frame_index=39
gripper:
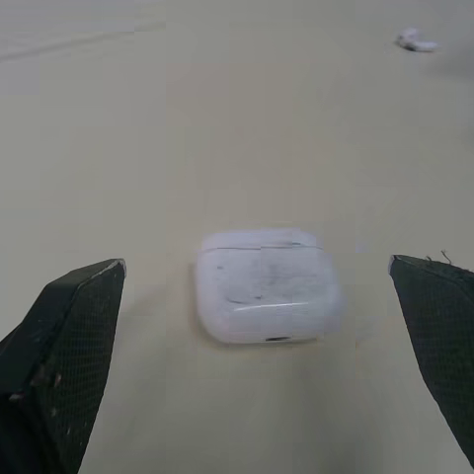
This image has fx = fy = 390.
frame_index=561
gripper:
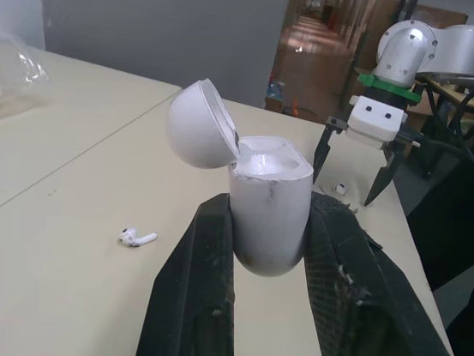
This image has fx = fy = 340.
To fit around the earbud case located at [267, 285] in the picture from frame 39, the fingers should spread 50 mm.
